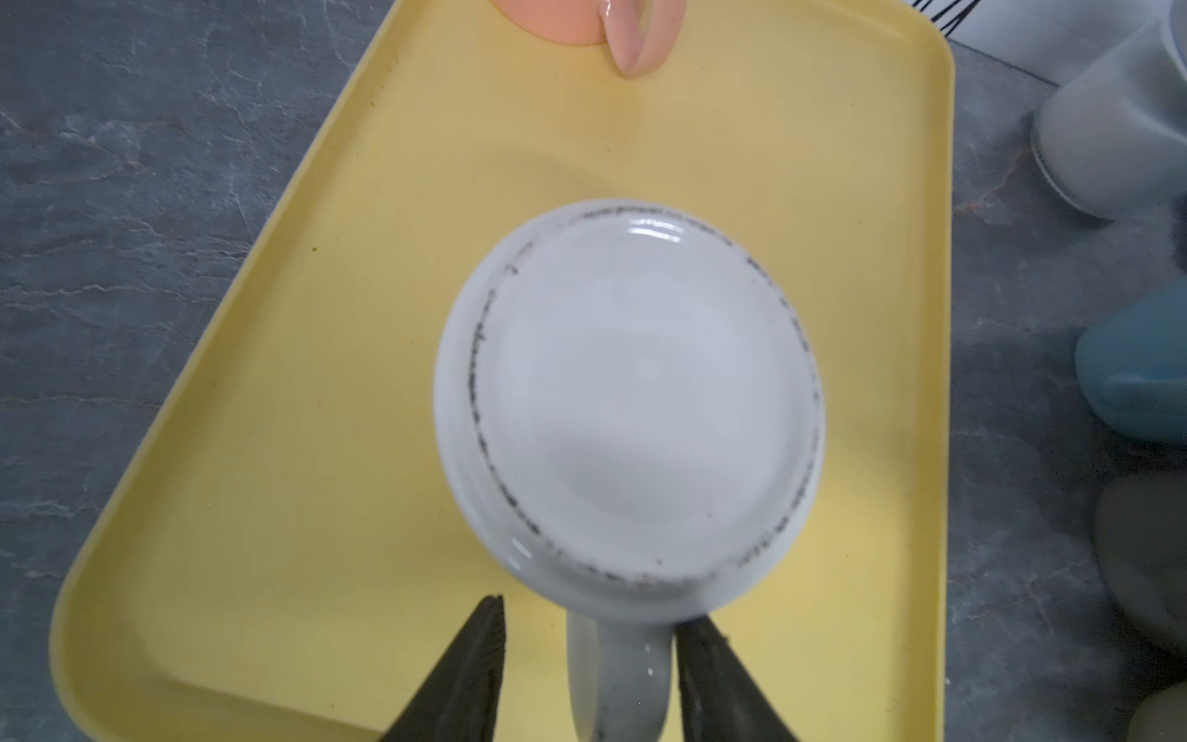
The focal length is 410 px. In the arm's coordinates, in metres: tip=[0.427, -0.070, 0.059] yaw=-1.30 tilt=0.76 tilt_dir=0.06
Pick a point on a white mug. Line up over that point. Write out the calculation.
White mug: pixel (636, 399)
Where the gripper would land: (556, 578)
Error right in the picture ≈ 0.004 m
Error up in the picture ≈ 0.041 m
Picture right, in the arm's axes = (cos(yaw), sin(yaw)) = (cos(-1.30), sin(-1.30)) = (0.267, -0.964)
Picture up, in the arm's axes = (-sin(yaw), cos(yaw)) = (0.964, 0.267)
Move = error right × picture right + error up × picture up = 0.004 × (0.267, -0.964) + 0.041 × (0.964, 0.267) = (0.041, 0.007) m
Target = tip + move = (0.427, -0.070) + (0.041, 0.007) = (0.468, -0.063) m
Length of the move = √(0.041² + 0.007²) = 0.042 m
Lined up already (within 0.02 m)? 0.042 ≥ 0.02, so no
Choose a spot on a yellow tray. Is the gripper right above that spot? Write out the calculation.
Yellow tray: pixel (256, 449)
Where the gripper would land: (556, 578)
Error right in the picture ≈ -0.099 m
Error up in the picture ≈ 0.040 m
Picture right, in the arm's axes = (cos(yaw), sin(yaw)) = (cos(-1.30), sin(-1.30)) = (0.267, -0.964)
Picture up, in the arm's axes = (-sin(yaw), cos(yaw)) = (0.964, 0.267)
Move = error right × picture right + error up × picture up = -0.099 × (0.267, -0.964) + 0.040 × (0.964, 0.267) = (0.012, 0.106) m
Target = tip + move = (0.427, -0.070) + (0.012, 0.106) = (0.439, 0.036) m
Length of the move = √(0.012² + 0.106²) = 0.107 m
Lined up (within 0.02 m)? 0.107 ≥ 0.02, so no
